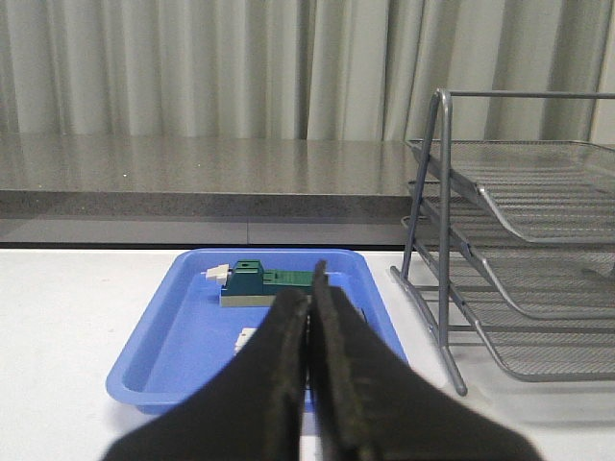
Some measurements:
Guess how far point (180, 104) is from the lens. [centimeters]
125 cm

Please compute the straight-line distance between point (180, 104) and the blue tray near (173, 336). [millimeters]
869 mm

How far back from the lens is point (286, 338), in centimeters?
9 cm

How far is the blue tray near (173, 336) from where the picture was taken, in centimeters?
51 cm

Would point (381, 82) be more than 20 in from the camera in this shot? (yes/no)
yes

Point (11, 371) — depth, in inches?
18 in

